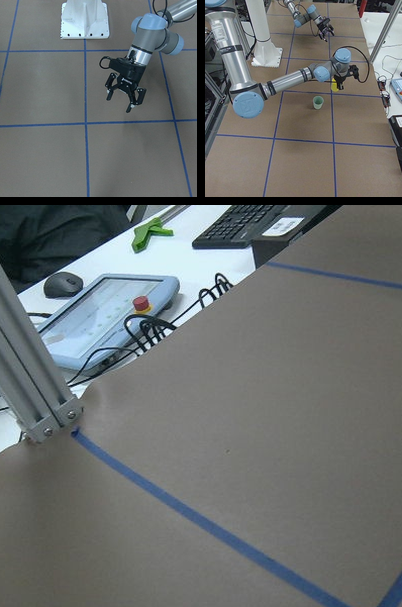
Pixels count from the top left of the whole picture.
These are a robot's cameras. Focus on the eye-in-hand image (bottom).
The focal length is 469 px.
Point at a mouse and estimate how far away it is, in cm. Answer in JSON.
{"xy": [62, 282], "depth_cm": 100.2}
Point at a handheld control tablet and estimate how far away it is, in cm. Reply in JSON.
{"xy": [103, 304], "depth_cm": 88.3}
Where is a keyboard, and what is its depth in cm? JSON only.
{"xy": [254, 217], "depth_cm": 103.6}
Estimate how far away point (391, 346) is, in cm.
49.2
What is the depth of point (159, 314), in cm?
87.1
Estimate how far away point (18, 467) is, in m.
0.502
